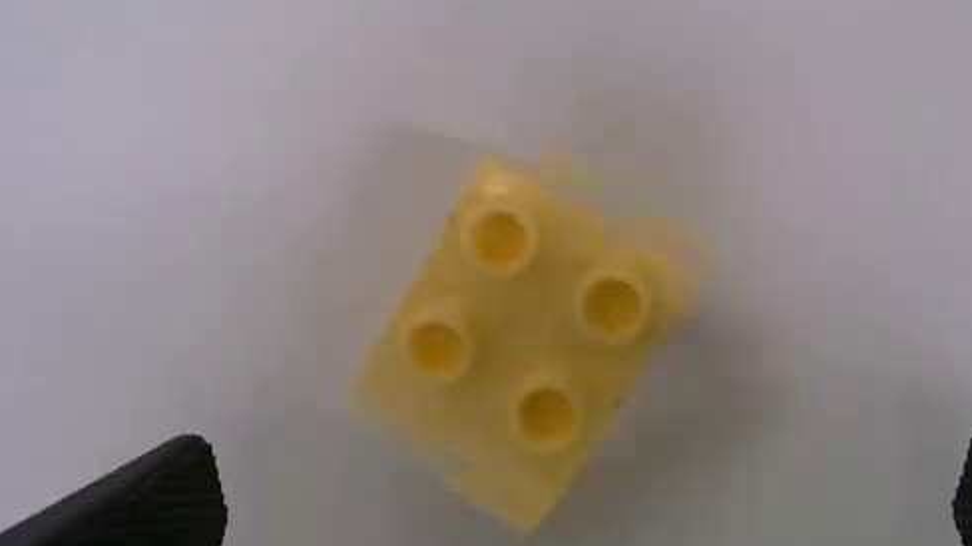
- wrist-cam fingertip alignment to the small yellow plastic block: left 8 millimetres and up 15 millimetres
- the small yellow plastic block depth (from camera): 98 millimetres
